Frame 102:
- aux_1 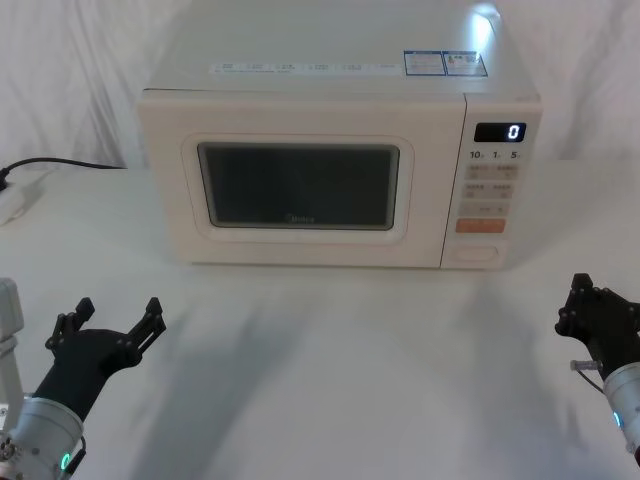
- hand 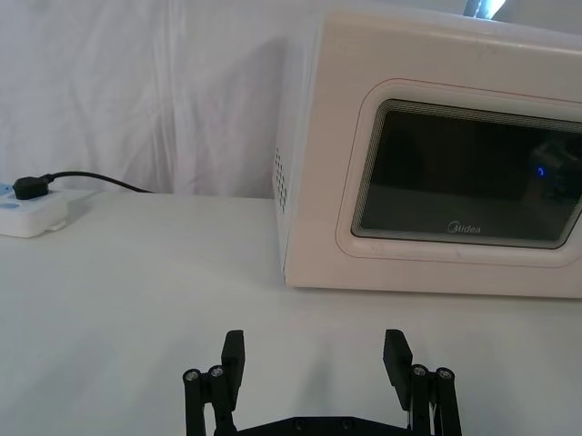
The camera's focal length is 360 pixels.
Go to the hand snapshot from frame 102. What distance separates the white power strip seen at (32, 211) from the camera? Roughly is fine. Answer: I'd say 393 millimeters.
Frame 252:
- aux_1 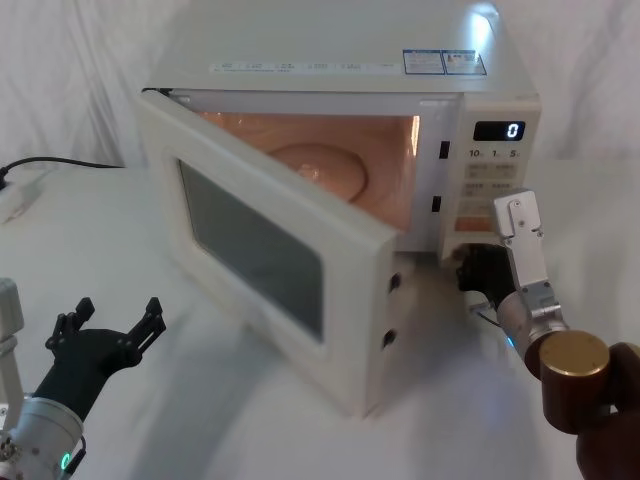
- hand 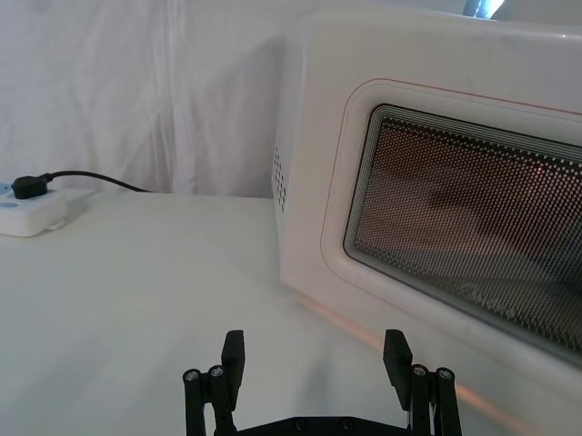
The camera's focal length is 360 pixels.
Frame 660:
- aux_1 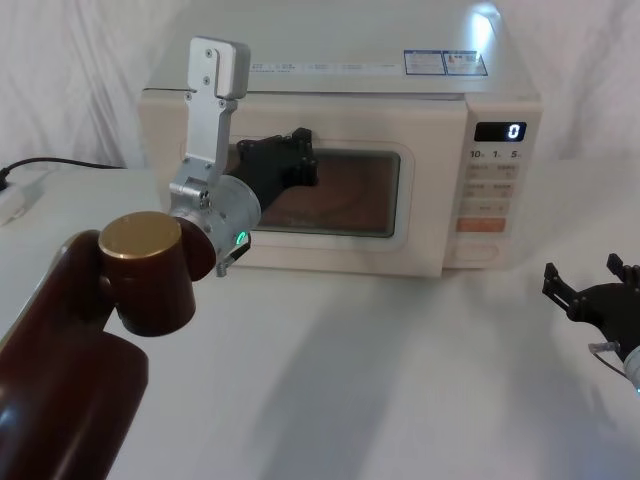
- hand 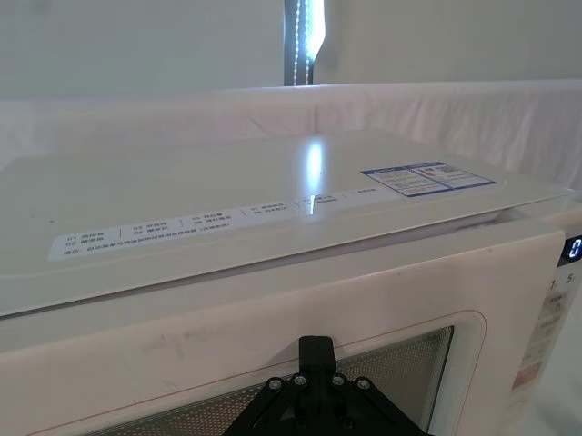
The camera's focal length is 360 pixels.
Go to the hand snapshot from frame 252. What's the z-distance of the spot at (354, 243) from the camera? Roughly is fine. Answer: Maybe 318 millimeters.
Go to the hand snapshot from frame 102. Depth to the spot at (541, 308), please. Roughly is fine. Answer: Estimated at 387 millimeters.
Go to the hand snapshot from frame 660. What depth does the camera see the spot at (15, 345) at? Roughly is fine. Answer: Looks like 142 millimeters.
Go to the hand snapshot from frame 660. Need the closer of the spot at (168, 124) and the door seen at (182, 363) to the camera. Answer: Should be the door seen at (182, 363).
